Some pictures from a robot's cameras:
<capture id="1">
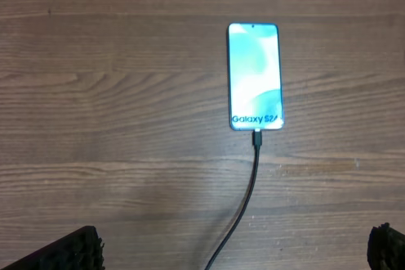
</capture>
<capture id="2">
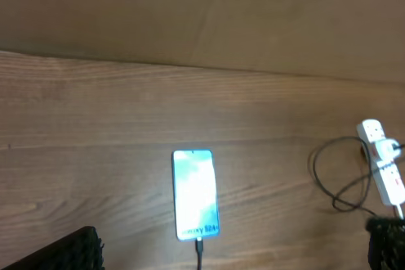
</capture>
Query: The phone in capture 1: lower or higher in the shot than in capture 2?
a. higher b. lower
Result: a
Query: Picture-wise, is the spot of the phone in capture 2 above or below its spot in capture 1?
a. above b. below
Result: b
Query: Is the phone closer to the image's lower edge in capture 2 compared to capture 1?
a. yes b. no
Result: a
